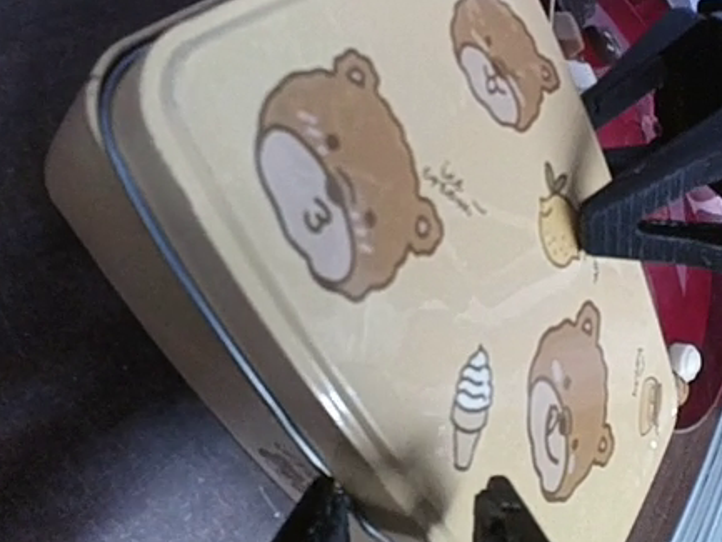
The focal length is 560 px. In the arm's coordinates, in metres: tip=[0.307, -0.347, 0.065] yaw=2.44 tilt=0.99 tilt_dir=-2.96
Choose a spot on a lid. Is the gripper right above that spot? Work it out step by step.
Lid: pixel (361, 139)
Spot straight below the gripper: (412, 501)
Offset right in the image ≈ -0.019 m
Offset up in the image ≈ 0.063 m
Image right, in the arm's axes = (cos(yaw), sin(yaw)) = (cos(2.44), sin(2.44)) = (-0.764, 0.645)
Image up, in the arm's axes = (-sin(yaw), cos(yaw)) = (-0.645, -0.764)
Move = offset right × image right + offset up × image up = -0.019 × (-0.764, 0.645) + 0.063 × (-0.645, -0.764) = (-0.026, -0.060) m
Goal = tip + move = (0.307, -0.347) + (-0.026, -0.060) = (0.281, -0.407) m
Length of the move = √((-0.026)² + (-0.060)²) = 0.065 m
Lined up (within 0.02 m)? 0.065 ≥ 0.02, so no
